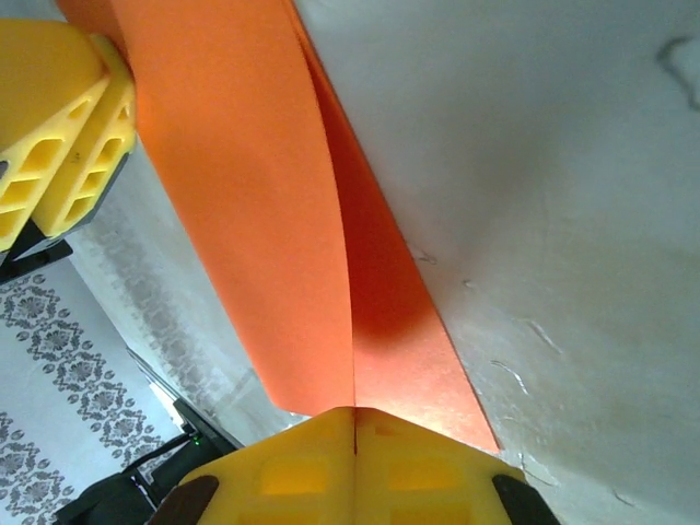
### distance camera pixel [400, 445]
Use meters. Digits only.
0.073

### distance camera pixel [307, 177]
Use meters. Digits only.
0.087

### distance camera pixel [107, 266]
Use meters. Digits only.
0.367

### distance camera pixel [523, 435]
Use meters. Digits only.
0.086

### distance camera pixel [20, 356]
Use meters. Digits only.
0.592

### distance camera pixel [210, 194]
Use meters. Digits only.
0.123

